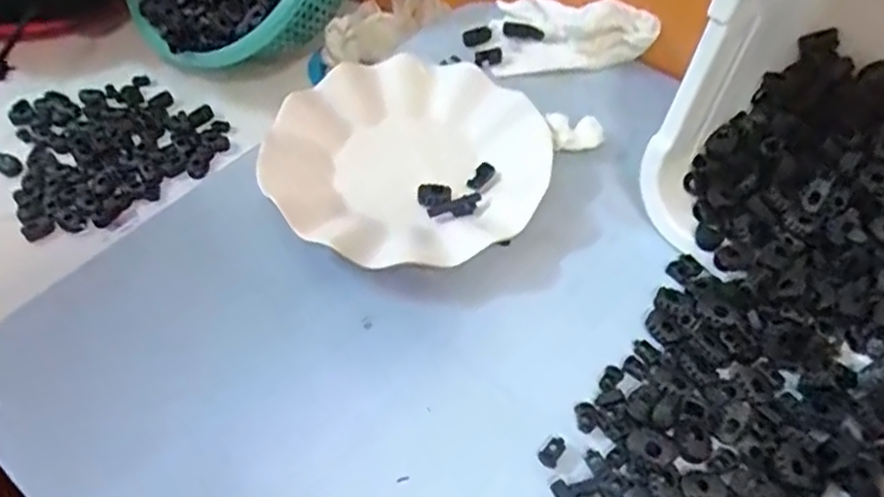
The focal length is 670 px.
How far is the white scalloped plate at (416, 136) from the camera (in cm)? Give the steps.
Endpoints: (256, 160), (554, 160)
True size: about 19.5 cm
Size in pixels = 554 - 256 = 298 px
Distance from the camera = focal length * true size / size in pixels = 670 * 19.5 / 298 = 43.8 cm
